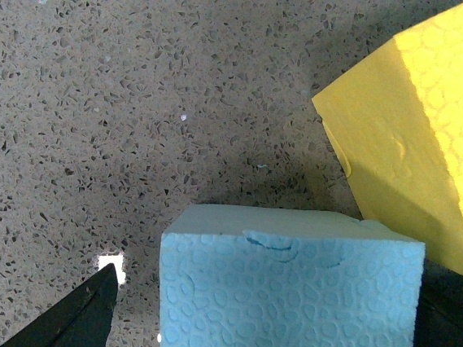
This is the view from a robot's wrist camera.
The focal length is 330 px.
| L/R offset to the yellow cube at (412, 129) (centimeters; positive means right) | +3.6 |
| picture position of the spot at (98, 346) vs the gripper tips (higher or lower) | lower |
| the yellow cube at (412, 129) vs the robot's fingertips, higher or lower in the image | higher |
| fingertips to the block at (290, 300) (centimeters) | 3.0 |
